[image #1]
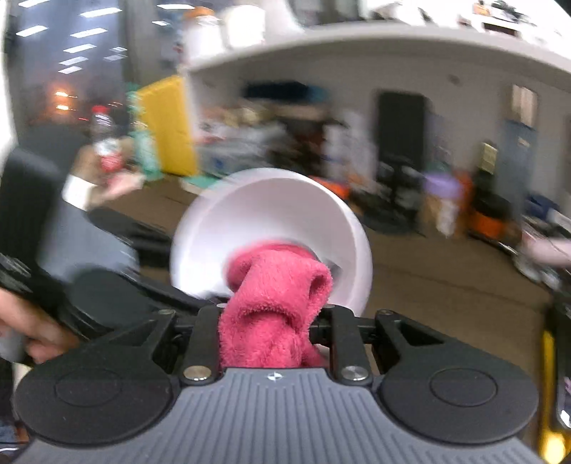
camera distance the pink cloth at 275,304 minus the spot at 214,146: -35.1 centimetres.
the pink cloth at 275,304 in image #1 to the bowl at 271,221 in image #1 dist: 11.5 centimetres.
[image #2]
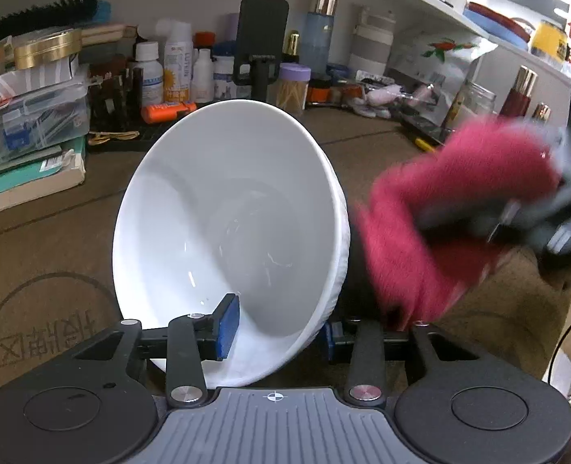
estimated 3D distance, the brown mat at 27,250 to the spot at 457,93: 66.4 centimetres.
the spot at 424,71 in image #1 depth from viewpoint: 31.0 centimetres.
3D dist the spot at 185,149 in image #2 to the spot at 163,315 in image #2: 8.5 centimetres.
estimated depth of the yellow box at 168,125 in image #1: 50.8 centimetres.
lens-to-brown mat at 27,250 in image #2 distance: 16.9 centimetres.
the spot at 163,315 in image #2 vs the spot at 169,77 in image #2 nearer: The spot at 163,315 in image #2.
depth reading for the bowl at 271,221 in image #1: 19.5 centimetres.
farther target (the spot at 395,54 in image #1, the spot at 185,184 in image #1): The spot at 185,184 in image #1.
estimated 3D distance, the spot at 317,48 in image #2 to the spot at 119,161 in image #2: 39.0 centimetres.
